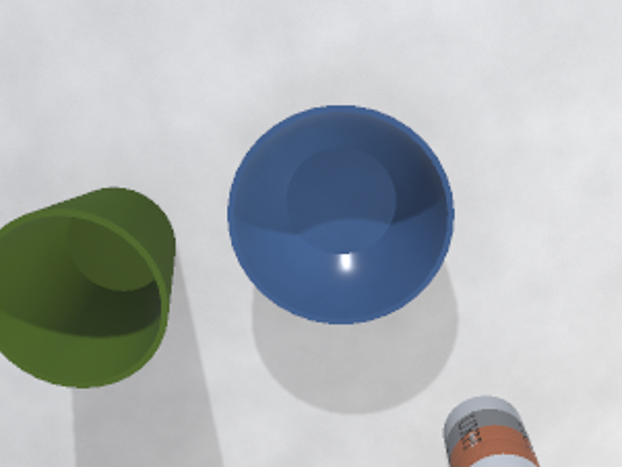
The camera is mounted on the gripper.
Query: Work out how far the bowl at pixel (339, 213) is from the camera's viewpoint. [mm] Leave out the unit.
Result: 426
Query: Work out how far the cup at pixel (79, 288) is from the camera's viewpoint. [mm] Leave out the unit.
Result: 431
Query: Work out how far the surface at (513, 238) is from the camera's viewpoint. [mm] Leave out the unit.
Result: 431
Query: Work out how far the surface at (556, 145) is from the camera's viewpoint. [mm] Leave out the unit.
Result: 416
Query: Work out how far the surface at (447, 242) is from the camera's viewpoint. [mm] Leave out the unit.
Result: 394
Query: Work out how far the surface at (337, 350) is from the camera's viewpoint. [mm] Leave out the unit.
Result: 453
